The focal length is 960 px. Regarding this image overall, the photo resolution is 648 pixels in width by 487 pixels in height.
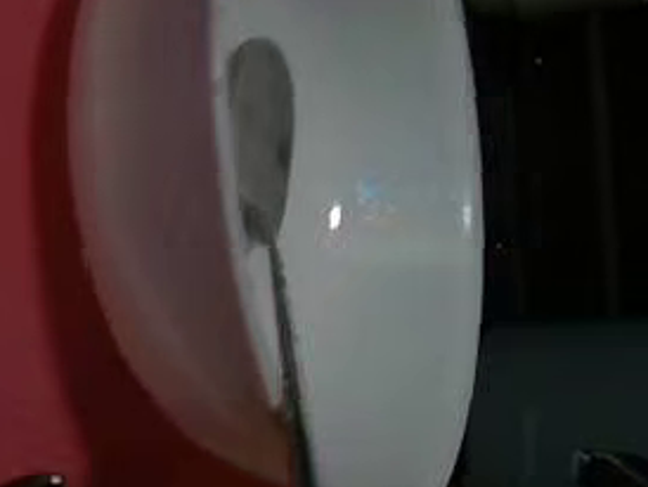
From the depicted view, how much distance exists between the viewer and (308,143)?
25.0 centimetres

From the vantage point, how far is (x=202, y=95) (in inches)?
4.82

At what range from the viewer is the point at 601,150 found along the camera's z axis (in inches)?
21.34

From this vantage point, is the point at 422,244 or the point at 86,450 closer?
the point at 86,450

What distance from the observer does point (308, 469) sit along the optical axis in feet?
0.39

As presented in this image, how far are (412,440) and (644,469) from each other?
0.403 feet

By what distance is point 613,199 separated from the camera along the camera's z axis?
0.54 metres

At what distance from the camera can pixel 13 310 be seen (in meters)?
0.15

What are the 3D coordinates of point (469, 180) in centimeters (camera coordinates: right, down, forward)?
(3.8, -1.6, 26.2)

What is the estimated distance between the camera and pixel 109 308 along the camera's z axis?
0.16m

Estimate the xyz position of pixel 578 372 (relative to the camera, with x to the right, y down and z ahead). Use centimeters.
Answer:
(11.4, 5.8, 43.9)

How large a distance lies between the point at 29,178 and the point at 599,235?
1.417 ft

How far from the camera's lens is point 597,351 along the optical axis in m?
0.45

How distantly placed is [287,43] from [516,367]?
257 millimetres

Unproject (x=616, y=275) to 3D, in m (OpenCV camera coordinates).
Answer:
(0.160, 0.018, 0.543)

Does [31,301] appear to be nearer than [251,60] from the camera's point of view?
Yes

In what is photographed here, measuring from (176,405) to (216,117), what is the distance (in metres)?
0.06

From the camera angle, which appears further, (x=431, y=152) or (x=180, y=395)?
(x=431, y=152)

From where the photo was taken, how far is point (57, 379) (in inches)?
6.40

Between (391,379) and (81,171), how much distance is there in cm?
11.2

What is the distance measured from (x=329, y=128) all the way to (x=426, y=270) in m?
0.04
